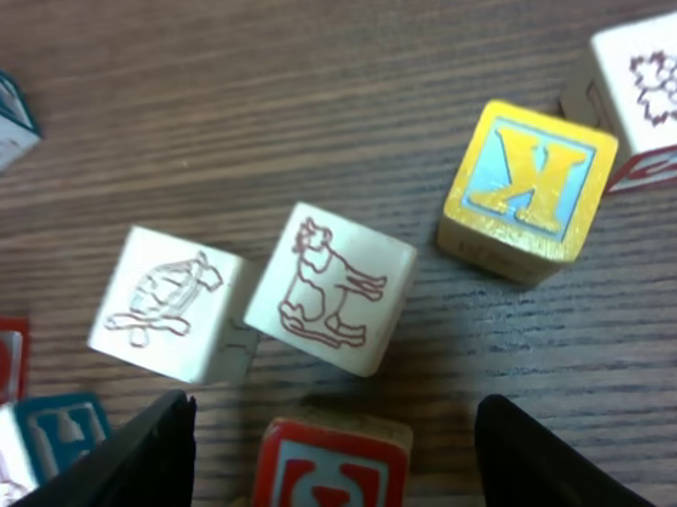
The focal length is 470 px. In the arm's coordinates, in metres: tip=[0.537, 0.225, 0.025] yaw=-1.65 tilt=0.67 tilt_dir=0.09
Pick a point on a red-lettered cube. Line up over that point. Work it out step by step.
Red-lettered cube: pixel (329, 472)
Going straight down, the gripper lands at: (347, 417)
Error right in the picture ≈ -0.003 m
Error up in the picture ≈ -0.010 m
Picture right, in the arm's axes = (cos(yaw), sin(yaw)) = (cos(-1.65), sin(-1.65)) = (-0.079, -0.997)
Picture up, in the arm's axes = (-sin(yaw), cos(yaw)) = (0.997, -0.079)
Move = error right * picture right + error up * picture up = -0.003 * (-0.079, -0.997) + (-0.010) * (0.997, -0.079) = (-0.010, 0.004) m
Goal = tip + move = (0.537, 0.225) + (-0.010, 0.004) = (0.527, 0.229) m
Length of the move = sqrt((-0.010)^2 + 0.004^2) = 0.011 m
Lined up to begin with (within 0.02 m)? 0.011 < 0.02, so yes
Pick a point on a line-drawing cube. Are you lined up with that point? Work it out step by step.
Line-drawing cube: pixel (167, 303)
Going straight down, the gripper lands at: (347, 417)
Error right in the picture ≈ -0.041 m
Error up in the picture ≈ 0.024 m
Picture right, in the arm's axes = (cos(yaw), sin(yaw)) = (cos(-1.65), sin(-1.65)) = (-0.079, -0.997)
Picture up, in the arm's axes = (-sin(yaw), cos(yaw)) = (0.997, -0.079)
Move = error right * picture right + error up * picture up = -0.041 * (-0.079, -0.997) + 0.024 * (0.997, -0.079) = (0.027, 0.039) m
Goal = tip + move = (0.537, 0.225) + (0.027, 0.039) = (0.564, 0.264) m
Length of the move = sqrt(0.027^2 + 0.039^2) = 0.047 m
Lined up (within 0.02 m)? 0.047 >= 0.02, so no
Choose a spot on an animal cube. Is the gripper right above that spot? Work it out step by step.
Animal cube: pixel (329, 290)
Going straight down, the gripper lands at: (347, 417)
Error right in the picture ≈ -0.004 m
Error up in the picture ≈ 0.026 m
Picture right, in the arm's axes = (cos(yaw), sin(yaw)) = (cos(-1.65), sin(-1.65)) = (-0.079, -0.997)
Picture up, in the arm's axes = (-sin(yaw), cos(yaw)) = (0.997, -0.079)
Move = error right * picture right + error up * picture up = -0.004 * (-0.079, -0.997) + 0.026 * (0.997, -0.079) = (0.026, 0.002) m
Goal = tip + move = (0.537, 0.225) + (0.026, 0.002) = (0.563, 0.227) m
Length of the move = sqrt(0.026^2 + 0.002^2) = 0.026 m
Lined up (within 0.02 m)? 0.026 >= 0.02, so no
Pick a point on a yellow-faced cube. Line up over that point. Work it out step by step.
Yellow-faced cube: pixel (529, 182)
Going straight down, the gripper lands at: (347, 417)
Error right in the picture ≈ 0.039 m
Error up in the picture ≈ 0.048 m
Picture right, in the arm's axes = (cos(yaw), sin(yaw)) = (cos(-1.65), sin(-1.65)) = (-0.079, -0.997)
Picture up, in the arm's axes = (-sin(yaw), cos(yaw)) = (0.997, -0.079)
Move = error right * picture right + error up * picture up = 0.039 * (-0.079, -0.997) + 0.048 * (0.997, -0.079) = (0.045, -0.043) m
Goal = tip + move = (0.537, 0.225) + (0.045, -0.043) = (0.582, 0.182) m
Length of the move = sqrt(0.045^2 + (-0.043)^2) = 0.062 m
Lined up to begin with (within 0.02 m)? 0.062 >= 0.02, so no
